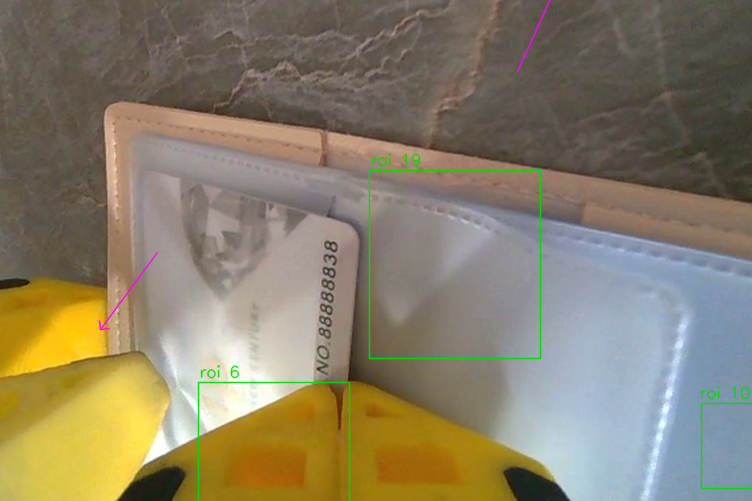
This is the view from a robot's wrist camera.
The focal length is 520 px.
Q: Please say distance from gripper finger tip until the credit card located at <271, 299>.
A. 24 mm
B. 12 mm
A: A
